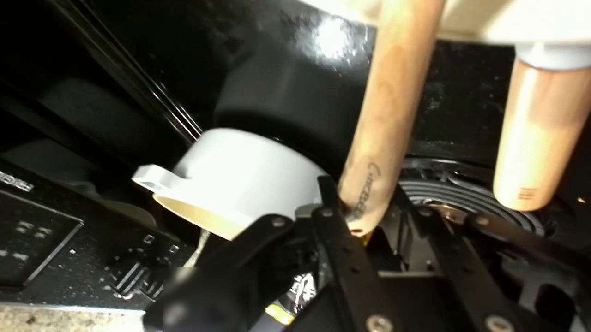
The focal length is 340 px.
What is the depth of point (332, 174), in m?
0.454
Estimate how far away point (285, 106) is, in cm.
35.0
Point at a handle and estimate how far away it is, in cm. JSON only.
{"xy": [409, 20], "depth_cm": 11.1}
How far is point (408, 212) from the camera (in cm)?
13.3
